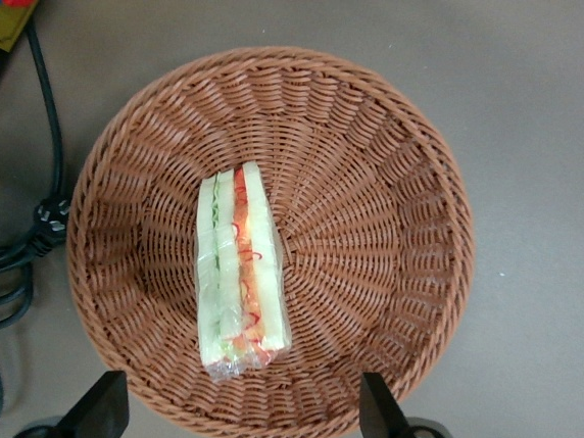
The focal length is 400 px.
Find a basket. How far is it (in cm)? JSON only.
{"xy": [376, 235], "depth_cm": 31.8}
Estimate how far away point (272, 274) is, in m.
0.24
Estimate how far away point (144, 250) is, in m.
0.33
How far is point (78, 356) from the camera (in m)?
0.35
